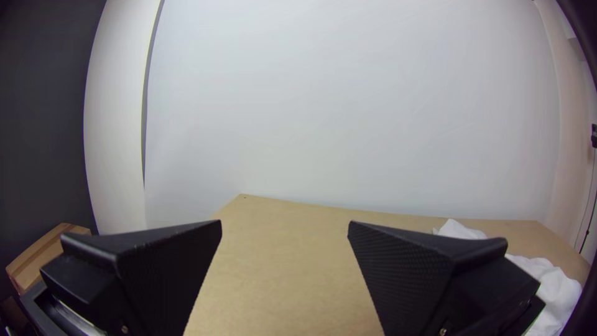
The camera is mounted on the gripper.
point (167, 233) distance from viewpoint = 0.06 metres
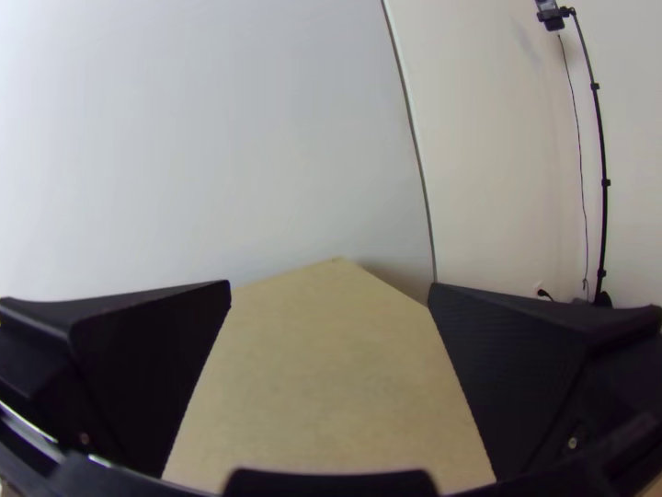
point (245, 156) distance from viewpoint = 0.56 metres
